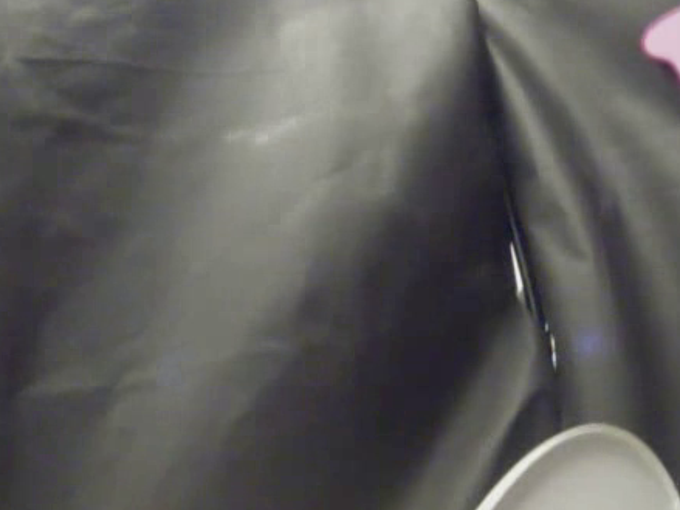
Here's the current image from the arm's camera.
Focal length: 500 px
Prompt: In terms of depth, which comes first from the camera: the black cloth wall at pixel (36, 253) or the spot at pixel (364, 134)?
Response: the black cloth wall at pixel (36, 253)

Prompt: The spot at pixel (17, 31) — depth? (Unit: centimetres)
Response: 41.8 cm

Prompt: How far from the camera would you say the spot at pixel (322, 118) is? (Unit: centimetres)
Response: 52.0 cm

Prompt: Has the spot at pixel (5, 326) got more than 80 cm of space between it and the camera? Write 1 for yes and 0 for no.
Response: 0

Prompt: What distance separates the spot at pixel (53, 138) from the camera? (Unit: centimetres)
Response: 41.6 cm

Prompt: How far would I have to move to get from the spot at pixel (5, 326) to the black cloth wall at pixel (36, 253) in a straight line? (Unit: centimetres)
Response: 7.7 cm

